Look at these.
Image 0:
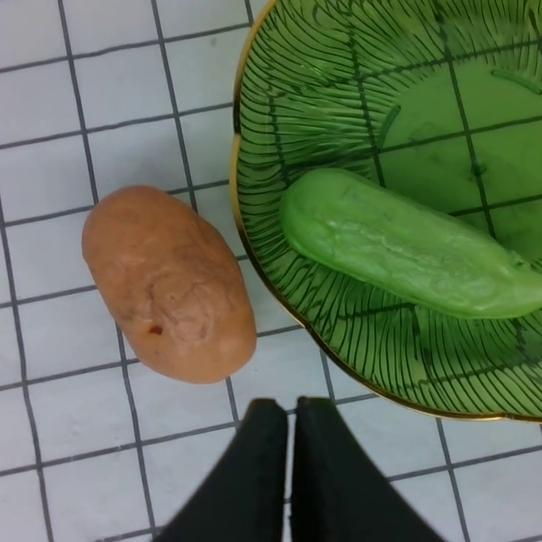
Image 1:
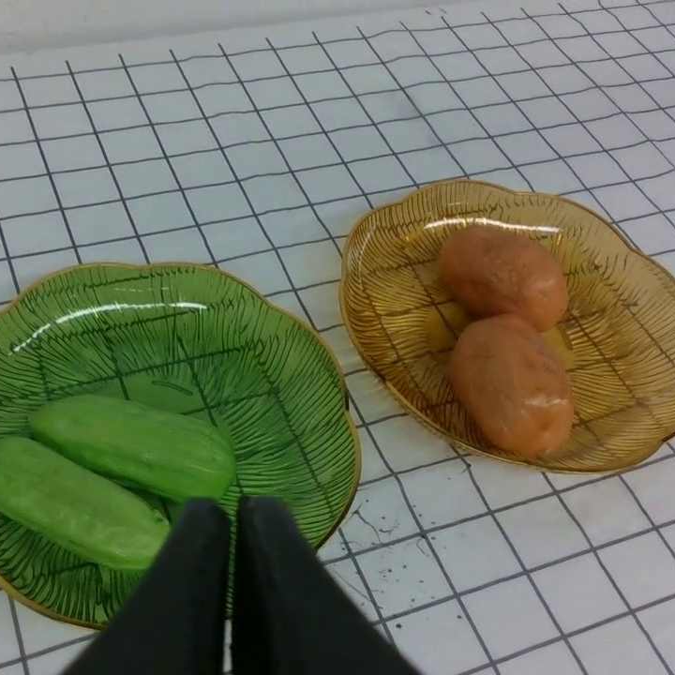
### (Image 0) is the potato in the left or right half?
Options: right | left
left

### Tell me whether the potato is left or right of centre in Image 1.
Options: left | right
right

